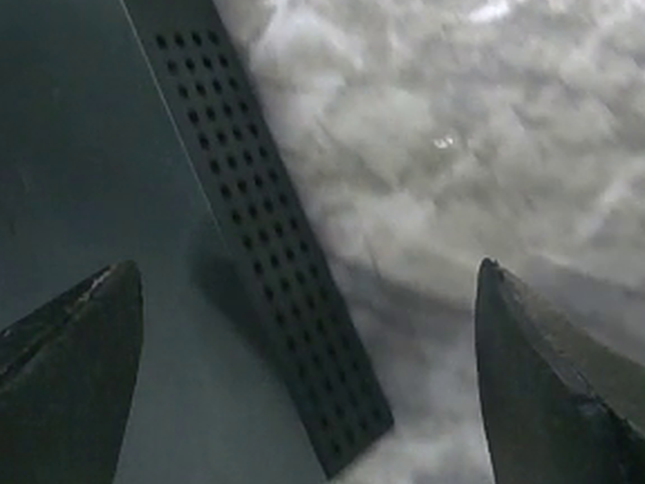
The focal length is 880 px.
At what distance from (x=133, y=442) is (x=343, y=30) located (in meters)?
0.094

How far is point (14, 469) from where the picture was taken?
9.4cm

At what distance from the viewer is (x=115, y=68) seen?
0.526 feet

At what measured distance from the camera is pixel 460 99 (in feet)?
0.503

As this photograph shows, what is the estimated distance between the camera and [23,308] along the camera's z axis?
7.57 inches

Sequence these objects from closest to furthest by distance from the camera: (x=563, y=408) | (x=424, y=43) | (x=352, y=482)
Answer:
1. (x=563, y=408)
2. (x=424, y=43)
3. (x=352, y=482)

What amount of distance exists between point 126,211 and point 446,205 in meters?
0.060

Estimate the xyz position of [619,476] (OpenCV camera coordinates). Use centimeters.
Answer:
(2.5, 2.0, 7.5)

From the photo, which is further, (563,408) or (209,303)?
(209,303)

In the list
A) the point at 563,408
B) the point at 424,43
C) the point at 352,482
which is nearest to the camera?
the point at 563,408

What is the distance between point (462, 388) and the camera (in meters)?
0.168

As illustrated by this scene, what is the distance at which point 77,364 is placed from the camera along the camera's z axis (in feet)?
0.377

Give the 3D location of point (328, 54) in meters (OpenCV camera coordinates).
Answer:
(0.001, -0.035, 0.165)

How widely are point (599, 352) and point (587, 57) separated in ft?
0.184

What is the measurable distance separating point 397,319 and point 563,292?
1.33 inches

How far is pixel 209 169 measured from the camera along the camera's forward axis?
0.159 m

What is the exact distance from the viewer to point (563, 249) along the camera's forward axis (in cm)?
15.0

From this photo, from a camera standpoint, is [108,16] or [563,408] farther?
[108,16]

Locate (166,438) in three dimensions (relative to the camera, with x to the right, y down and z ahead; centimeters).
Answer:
(-3.1, 3.9, 17.8)

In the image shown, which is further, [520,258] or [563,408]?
[520,258]

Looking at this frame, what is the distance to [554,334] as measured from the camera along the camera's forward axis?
0.364 feet

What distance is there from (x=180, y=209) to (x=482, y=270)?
0.181ft

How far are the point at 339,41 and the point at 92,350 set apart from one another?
7.5 cm
